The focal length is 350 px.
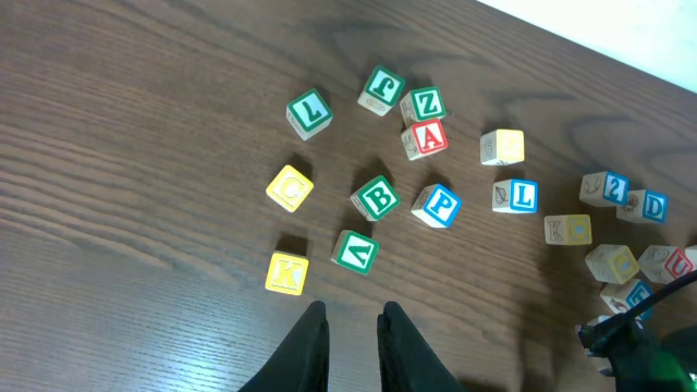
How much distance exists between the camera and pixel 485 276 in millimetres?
359

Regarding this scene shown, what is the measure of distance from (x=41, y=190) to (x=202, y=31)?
0.19 m

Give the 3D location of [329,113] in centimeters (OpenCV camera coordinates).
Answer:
(-1.9, -7.2, 30.9)

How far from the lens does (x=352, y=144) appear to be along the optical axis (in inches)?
13.48

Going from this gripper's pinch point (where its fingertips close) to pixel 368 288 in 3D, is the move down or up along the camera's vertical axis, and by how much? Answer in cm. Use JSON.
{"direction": "down", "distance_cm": 5.3}

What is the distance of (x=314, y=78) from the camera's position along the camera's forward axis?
0.34 metres

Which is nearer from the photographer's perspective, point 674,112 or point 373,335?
point 373,335

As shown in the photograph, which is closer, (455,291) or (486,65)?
(455,291)

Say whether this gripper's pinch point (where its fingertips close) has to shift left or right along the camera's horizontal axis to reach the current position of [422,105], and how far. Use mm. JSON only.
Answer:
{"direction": "right", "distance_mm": 66}

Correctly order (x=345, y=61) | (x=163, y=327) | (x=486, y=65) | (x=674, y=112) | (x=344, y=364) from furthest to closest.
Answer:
(x=674, y=112) → (x=486, y=65) → (x=345, y=61) → (x=344, y=364) → (x=163, y=327)

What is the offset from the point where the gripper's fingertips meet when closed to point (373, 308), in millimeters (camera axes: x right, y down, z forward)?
(21, 72, 238)

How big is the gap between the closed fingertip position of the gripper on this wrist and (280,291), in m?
0.21

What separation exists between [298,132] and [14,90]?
0.764 ft

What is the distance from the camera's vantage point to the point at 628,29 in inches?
14.82

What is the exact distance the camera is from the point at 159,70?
1.024 feet

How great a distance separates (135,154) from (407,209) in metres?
0.25

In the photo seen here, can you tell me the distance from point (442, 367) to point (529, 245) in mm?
357

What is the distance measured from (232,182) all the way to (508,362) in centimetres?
32.4

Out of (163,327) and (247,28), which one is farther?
(247,28)

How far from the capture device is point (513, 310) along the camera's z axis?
363 millimetres

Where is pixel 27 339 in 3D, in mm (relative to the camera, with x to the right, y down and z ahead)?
(-254, 112, 275)

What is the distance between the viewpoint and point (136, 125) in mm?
304

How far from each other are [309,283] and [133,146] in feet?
0.64

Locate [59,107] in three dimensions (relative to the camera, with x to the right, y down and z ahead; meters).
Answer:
(-0.245, -0.075, 0.293)

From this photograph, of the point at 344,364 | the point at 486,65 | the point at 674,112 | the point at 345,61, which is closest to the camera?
the point at 344,364

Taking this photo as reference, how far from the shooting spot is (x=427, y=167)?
356 mm

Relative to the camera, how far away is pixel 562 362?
369 mm
